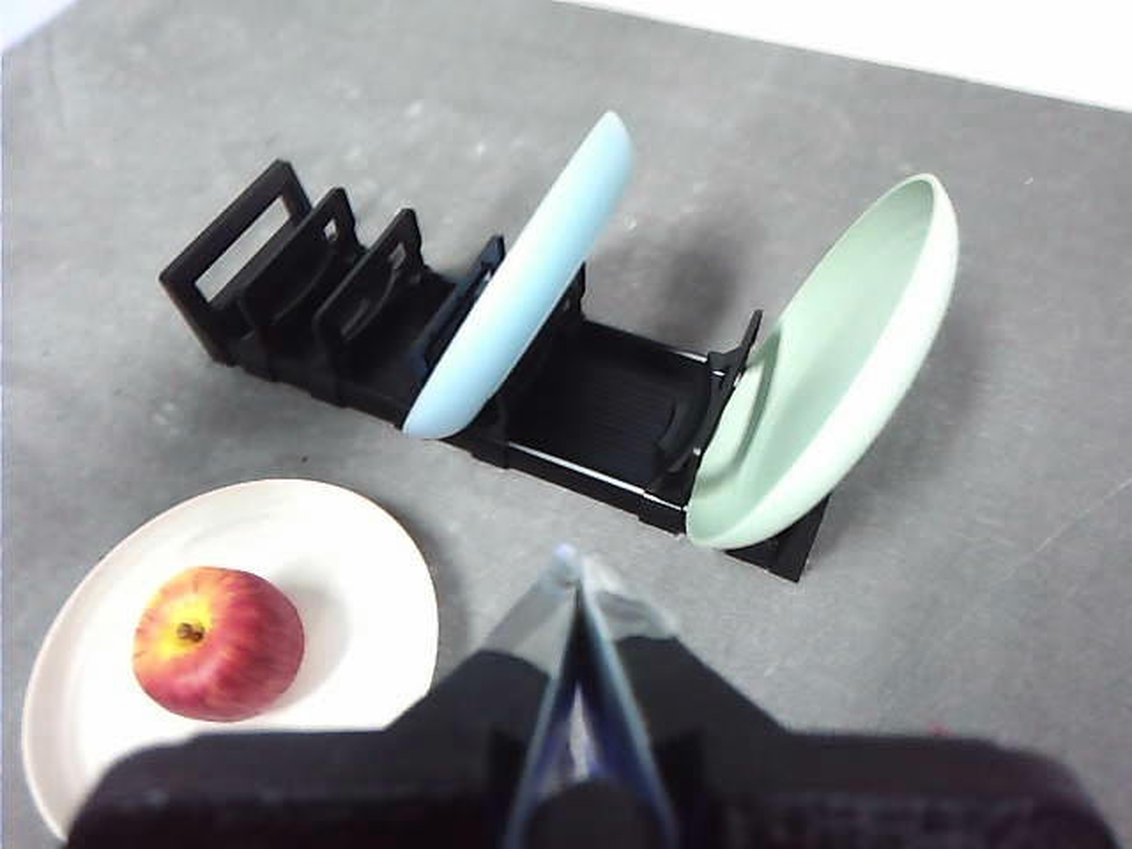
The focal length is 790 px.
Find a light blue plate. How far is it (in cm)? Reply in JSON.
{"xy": [513, 308], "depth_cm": 33.4}
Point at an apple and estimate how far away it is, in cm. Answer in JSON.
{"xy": [218, 637], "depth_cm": 35.3}
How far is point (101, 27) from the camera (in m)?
0.783
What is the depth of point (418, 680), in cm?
38.5
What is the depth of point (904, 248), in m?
0.365
